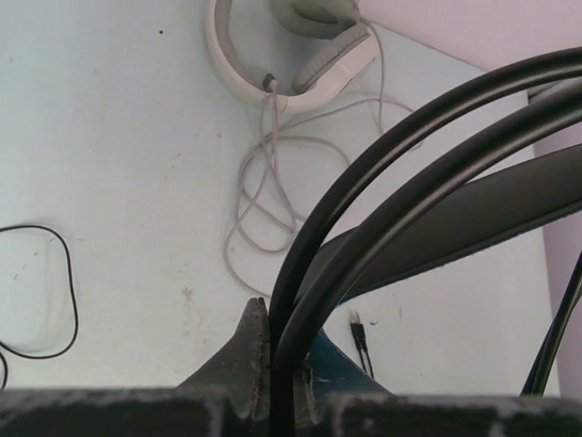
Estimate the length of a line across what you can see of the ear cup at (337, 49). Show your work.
True size ≈ 11.0 cm
Opposite edges: (293, 88), (365, 26)
Apparent size = √((365 − 293)² + (88 − 26)²) = 95 px
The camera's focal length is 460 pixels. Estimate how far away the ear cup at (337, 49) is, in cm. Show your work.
Distance = focal length × true size / apparent size = 460 × 11.0 / 95 = 53.3 cm
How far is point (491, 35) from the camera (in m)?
0.716
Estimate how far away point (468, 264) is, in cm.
68.1
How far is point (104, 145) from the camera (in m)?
0.469
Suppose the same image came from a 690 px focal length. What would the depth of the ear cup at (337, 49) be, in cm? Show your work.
Distance = focal length × true size / apparent size = 690 × 11.0 / 95 = 79.9 cm
